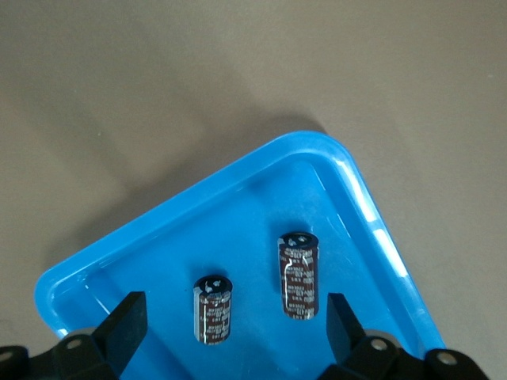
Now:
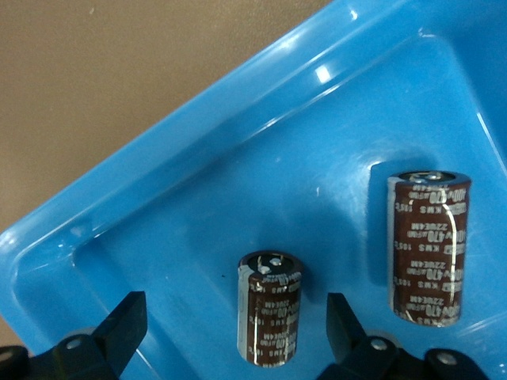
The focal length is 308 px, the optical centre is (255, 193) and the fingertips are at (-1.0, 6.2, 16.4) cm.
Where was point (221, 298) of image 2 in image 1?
[184, 303]
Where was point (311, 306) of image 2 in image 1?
[240, 307]
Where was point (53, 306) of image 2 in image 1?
[74, 312]
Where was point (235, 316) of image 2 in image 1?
[192, 314]
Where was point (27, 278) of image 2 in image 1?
[59, 296]
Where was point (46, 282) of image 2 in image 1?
[70, 298]
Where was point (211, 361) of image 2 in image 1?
[178, 342]
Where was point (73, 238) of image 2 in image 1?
[87, 271]
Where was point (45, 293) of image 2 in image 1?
[70, 304]
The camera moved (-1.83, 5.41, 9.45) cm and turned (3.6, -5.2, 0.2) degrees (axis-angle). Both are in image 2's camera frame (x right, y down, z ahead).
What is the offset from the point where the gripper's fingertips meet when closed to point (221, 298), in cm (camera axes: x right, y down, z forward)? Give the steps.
In image 1: (184, 303)
Lens distortion: small
Corrected for the turn = (184, 303) rotated by (-3.6, 5.2, -0.2) degrees = (212, 323)
Disparity in y = 323 - 298 = 25 px
Pixels from centre = 323 - 193 = 130 px
Depth = (focal length * move down - pixels from centre * move ahead) / disparity = (308 * 5.41 - 130 * 9.45) / 25 = (1666.28 - 1228.5) / 25 = 437.78 / 25 = 17.5 cm
Right of the camera = (x - centre x) * depth / focal length = (221 - 255) * 17.5 / 308 = -1.9 cm
Down from the camera = (y - centre y) * depth / focal length = (298 - 193) * 17.5 / 308 = 6.0 cm
Offset = (right, down, depth) - fingertips = (-1.9, 6.0, 17.5) - (-1.0, 6.2, 16.4) = (-0.9, -0.2, 1.1) cm
Between the fingers? maybe
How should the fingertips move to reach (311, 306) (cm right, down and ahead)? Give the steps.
In image 1: (240, 307)
Lens distortion: small
Corrected for the turn = (240, 307) rotated by (-3.6, 5.2, -0.2) degrees = (268, 330)
Disparity in x = 268 - 311 = -43 px
Pixels from centre = 268 - 255 = 13 px
Depth = (focal length * move right - pixels from centre * move ahead) / disparity = (308 * (-1.83) - 13 * 9.45) / (-43) = (-563.64 - 122.85) / (-43) = -686.49 / (-43) = 16.0 cm
Right of the camera = (x - centre x) * depth / focal length = (311 - 255) * 16.0 / 308 = 2.9 cm
Down from the camera = (y - centre y) * depth / focal length = (306 - 193) * 16.0 / 308 = 5.9 cm
Offset = (right, down, depth) - fingertips = (2.9, 5.9, 16.0) - (-1.0, 6.2, 16.4) = (3.9, -0.3, -0.4) cm
Between the fingers? maybe
